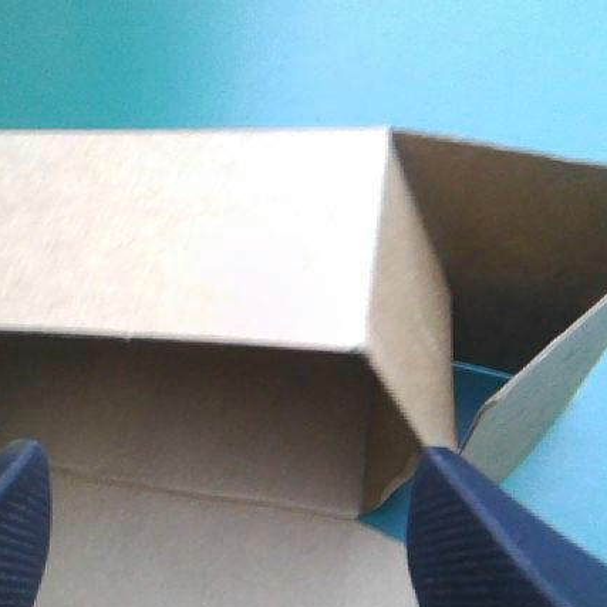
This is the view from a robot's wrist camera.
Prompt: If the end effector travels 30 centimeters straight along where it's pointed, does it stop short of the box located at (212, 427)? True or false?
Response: false

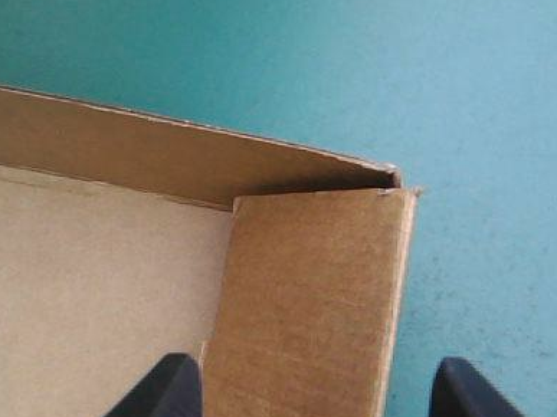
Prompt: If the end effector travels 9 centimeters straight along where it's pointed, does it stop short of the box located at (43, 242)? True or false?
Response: true

